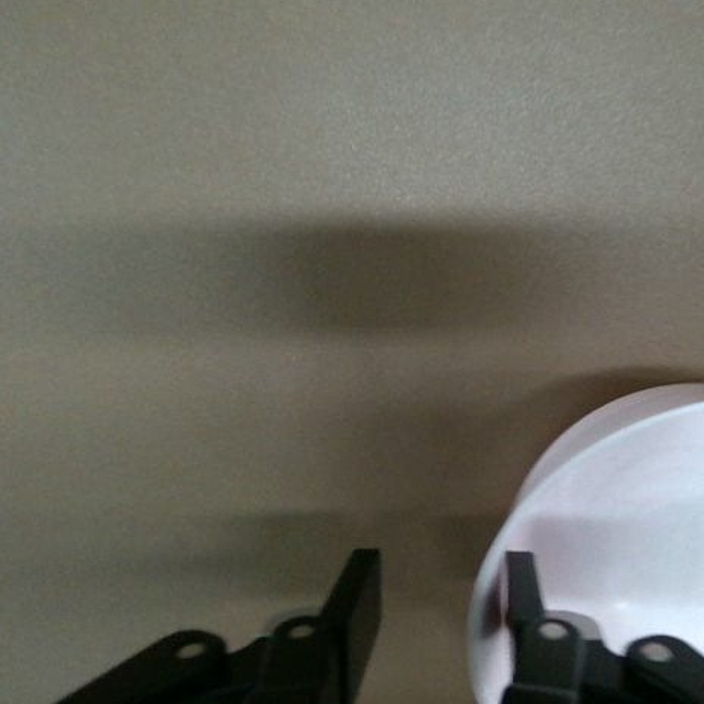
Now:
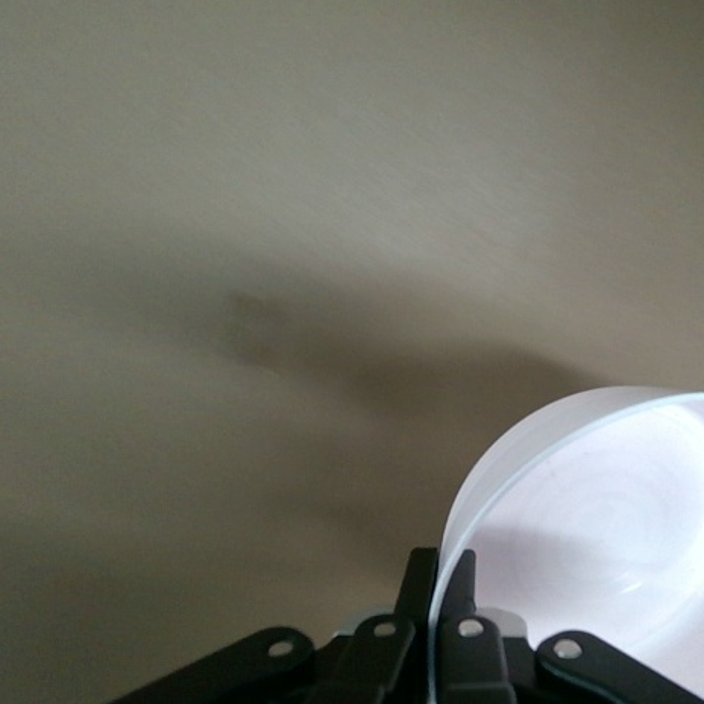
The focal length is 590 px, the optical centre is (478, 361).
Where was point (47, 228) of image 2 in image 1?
[667, 212]
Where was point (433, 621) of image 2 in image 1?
on the gripper
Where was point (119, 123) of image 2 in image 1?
out of view
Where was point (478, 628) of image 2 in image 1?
on the gripper
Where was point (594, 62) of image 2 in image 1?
out of view
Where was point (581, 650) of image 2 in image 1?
on the gripper
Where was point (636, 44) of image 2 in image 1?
out of view
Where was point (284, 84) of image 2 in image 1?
out of view
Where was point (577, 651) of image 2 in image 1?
on the gripper
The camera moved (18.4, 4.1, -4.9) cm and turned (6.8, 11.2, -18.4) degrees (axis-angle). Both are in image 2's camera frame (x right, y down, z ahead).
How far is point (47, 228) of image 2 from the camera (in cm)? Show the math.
Match in image 1: (667, 212)
Lens distortion: small
With the camera's turn undone = (667, 212) rotated by (-6.8, -11.2, 18.4) degrees = (569, 334)
Shift in x = 569 - 47 = 522 px
Pixels from centre = 569 - 478 = 91 px
Depth = (focal length × move right - pixels from centre × move ahead) / shift = (590 × 18.4 - 91 × (-4.9)) / 522 = (10856 - (-445.9)) / 522 = 11301.9 / 522 = 21.7 cm
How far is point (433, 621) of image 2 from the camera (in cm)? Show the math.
Match in image 1: it moves with the camera, so can't triangulate
Depth by eye ≈ 12.9 cm
